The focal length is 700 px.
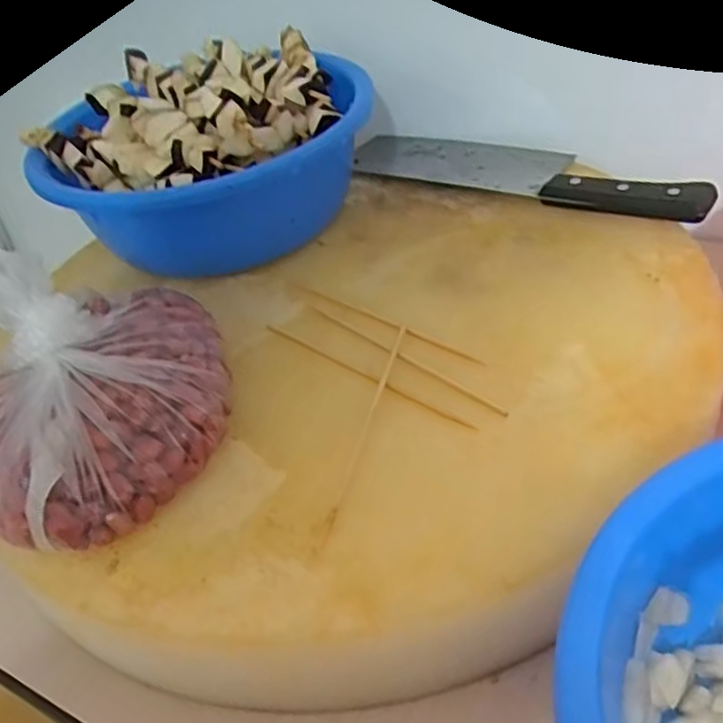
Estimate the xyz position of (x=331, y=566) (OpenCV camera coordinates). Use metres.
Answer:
(-0.012, 0.079, 0.267)

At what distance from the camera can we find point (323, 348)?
1.215 ft

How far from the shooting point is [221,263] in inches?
17.81

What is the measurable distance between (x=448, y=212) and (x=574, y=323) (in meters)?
0.141

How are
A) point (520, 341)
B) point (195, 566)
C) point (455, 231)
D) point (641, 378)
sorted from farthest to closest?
point (455, 231), point (520, 341), point (641, 378), point (195, 566)

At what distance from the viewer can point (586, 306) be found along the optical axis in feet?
1.215

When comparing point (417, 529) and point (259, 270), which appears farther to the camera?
point (259, 270)

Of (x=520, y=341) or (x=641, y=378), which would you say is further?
(x=520, y=341)

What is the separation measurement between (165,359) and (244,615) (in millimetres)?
131

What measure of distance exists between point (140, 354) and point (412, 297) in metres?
0.152

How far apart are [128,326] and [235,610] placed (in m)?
0.156

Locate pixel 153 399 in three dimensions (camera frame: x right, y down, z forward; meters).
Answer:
(-0.093, 0.017, 0.313)

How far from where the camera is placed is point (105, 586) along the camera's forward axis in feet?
0.901

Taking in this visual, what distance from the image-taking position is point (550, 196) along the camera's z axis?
0.446 meters

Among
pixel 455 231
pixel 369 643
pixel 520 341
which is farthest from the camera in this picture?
pixel 455 231

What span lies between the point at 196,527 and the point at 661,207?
314mm

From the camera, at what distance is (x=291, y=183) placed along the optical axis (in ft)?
1.313

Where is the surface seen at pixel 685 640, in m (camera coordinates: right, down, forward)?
(0.126, 0.108, 0.270)

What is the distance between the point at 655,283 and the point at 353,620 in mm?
243

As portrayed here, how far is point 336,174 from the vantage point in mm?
443

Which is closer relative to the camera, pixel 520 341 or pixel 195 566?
pixel 195 566

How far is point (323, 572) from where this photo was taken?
0.874ft

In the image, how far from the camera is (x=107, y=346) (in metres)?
0.332
